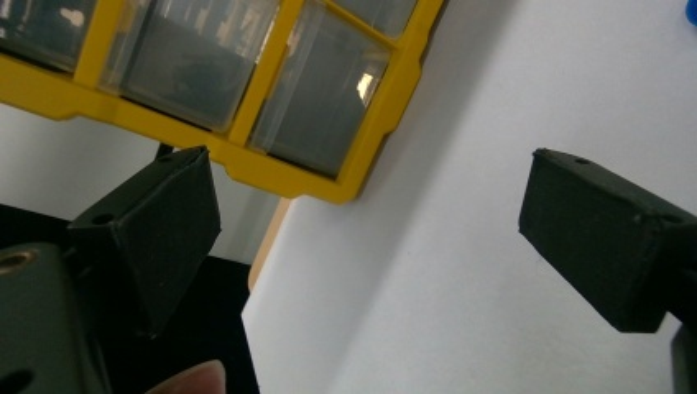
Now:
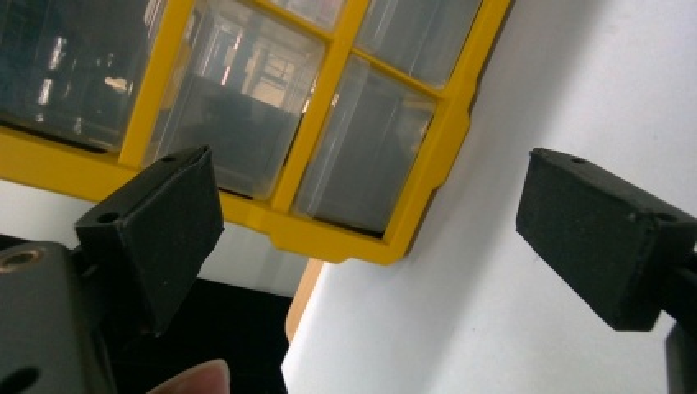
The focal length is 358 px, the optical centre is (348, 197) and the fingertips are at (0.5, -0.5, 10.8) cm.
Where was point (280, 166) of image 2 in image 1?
[237, 101]
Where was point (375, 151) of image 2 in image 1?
[329, 95]
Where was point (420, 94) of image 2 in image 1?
[374, 41]
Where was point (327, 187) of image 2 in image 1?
[282, 126]
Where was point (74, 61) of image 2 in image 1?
out of view
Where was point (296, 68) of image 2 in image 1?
[257, 2]
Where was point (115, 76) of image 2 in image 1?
[71, 8]
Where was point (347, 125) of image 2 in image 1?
[304, 63]
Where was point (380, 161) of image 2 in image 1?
[334, 104]
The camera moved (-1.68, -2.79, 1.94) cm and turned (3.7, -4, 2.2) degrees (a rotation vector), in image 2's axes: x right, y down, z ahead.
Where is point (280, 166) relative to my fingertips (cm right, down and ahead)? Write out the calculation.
Match in image 1: (237, 101)
Lens distortion: small
Corrected for the turn = (237, 101) rotated by (-3.7, 4, -2.2) degrees = (262, 131)
Parallax in y = 131 - 166 = -35 px
Pixels from centre = 131 - 197 = -66 px
Depth = (focal length * move down - pixels from centre * move ahead) / parallax = (358 * (-2.79) - (-66) * 1.94) / (-35) = (-998.82 - (-128.04)) / (-35) = -870.78 / (-35) = 24.9 cm
Right of the camera = (x - centre x) * depth / focal length = (280 - 348) * 24.9 / 358 = -4.7 cm
Down from the camera = (y - centre y) * depth / focal length = (166 - 197) * 24.9 / 358 = -2.2 cm
From the fingertips = (right, down, depth) - fingertips = (-4.7, -2.2, 24.9) - (0.5, -0.5, 10.8) = (-5.2, -1.7, 14.1) cm
Is that point where the fingertips would close? no
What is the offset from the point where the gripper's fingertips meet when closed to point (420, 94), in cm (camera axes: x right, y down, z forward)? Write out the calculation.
Match in image 1: (374, 41)
Lens distortion: small
Corrected for the turn = (374, 41) rotated by (-3.7, 4, -2.2) degrees = (393, 66)
Parallax in y = 66 - 94 = -28 px
Pixels from centre = 66 - 197 = -131 px
Depth = (focal length * move down - pixels from centre * move ahead) / parallax = (358 * (-2.79) - (-131) * 1.94) / (-28) = (-998.82 - (-254.14)) / (-28) = -744.68 / (-28) = 26.6 cm
Right of the camera = (x - centre x) * depth / focal length = (420 - 348) * 26.6 / 358 = 5.3 cm
Down from the camera = (y - centre y) * depth / focal length = (94 - 197) * 26.6 / 358 = -7.7 cm
From the fingertips = (right, down, depth) - fingertips = (5.3, -7.7, 26.6) - (0.5, -0.5, 10.8) = (4.8, -7.2, 15.8) cm
Is that point where the fingertips would close? no
